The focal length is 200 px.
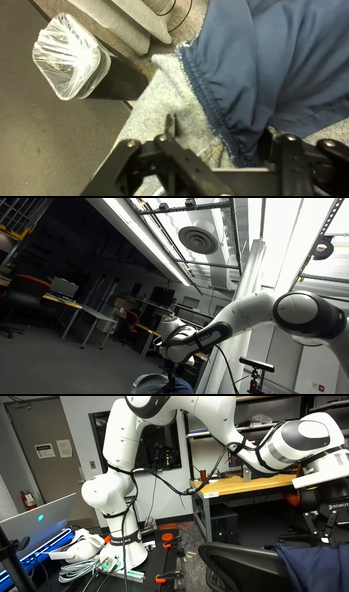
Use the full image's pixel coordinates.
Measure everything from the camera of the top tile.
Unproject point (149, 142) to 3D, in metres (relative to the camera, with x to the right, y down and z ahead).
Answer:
(-0.017, 0.028, 0.126)

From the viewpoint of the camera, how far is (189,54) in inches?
5.42

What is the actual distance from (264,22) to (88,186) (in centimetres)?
14.4

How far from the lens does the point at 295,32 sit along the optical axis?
0.126m

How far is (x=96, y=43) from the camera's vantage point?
0.792 m

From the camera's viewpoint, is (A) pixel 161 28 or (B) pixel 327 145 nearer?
(B) pixel 327 145

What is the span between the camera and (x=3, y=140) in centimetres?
167.6

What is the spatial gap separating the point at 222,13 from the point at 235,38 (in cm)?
2.1

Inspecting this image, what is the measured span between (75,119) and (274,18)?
1515mm

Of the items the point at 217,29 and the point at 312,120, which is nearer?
the point at 217,29

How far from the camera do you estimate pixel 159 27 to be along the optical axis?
3.323 feet

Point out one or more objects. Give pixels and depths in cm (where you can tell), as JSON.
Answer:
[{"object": "clear liner", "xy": [68, 54]}, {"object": "cloth", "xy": [272, 54], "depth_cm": 13.0}]

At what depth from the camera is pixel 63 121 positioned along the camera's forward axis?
1460mm

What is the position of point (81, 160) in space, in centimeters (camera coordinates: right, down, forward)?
(-63.8, 42.5, 136.5)

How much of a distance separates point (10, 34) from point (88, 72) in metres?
1.581

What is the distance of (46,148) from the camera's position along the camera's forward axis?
4.877 feet

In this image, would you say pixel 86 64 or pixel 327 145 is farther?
pixel 86 64

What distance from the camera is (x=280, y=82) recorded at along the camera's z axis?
0.129 meters
